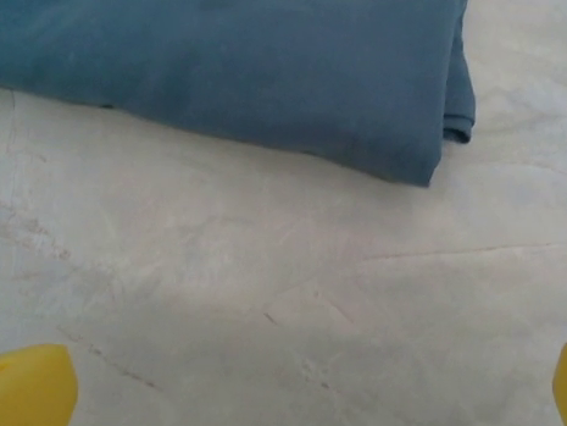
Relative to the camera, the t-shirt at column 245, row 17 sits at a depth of 18.9 cm.
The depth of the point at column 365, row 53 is 18.2 cm.
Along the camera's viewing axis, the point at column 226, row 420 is 14.2 cm out.
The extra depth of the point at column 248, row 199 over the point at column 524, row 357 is 3.7 cm.
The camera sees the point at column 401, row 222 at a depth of 18.1 cm.
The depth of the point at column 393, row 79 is 17.4 cm.
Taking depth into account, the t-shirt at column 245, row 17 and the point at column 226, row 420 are 14.6 cm apart.
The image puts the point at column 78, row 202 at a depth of 18.7 cm.
